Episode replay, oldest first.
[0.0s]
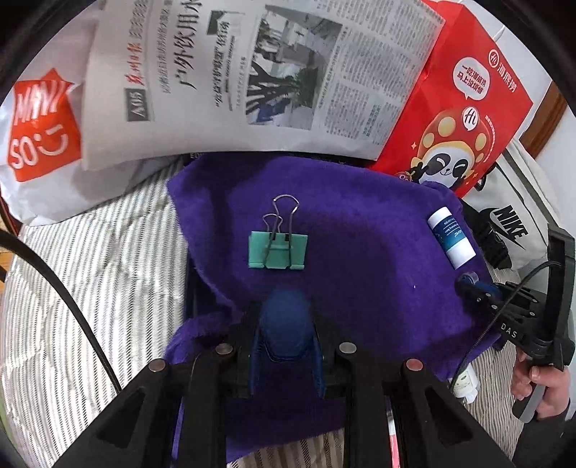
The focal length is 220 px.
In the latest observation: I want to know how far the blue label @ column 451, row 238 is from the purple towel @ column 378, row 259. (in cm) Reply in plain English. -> 11.7 centimeters
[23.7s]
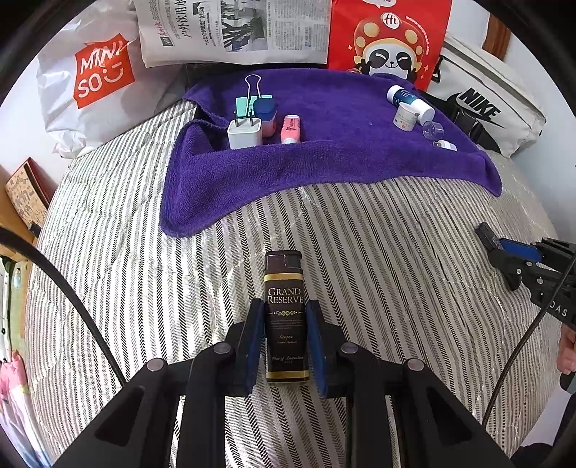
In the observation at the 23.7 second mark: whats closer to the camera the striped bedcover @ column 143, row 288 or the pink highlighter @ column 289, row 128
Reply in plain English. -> Closer: the striped bedcover
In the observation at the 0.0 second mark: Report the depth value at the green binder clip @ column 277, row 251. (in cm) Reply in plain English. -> I'd say 15.9 centimeters.
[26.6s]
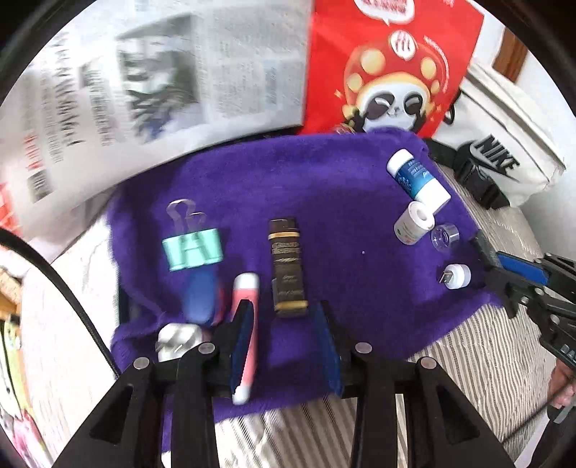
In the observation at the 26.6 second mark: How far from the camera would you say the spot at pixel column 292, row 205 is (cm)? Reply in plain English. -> I'd say 19.8 centimeters.
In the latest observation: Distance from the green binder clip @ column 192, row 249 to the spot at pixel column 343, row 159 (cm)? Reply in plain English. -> I get 17.7 centimeters.
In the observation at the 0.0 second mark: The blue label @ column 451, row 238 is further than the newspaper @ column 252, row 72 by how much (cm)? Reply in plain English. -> My estimate is 9.2 centimeters.
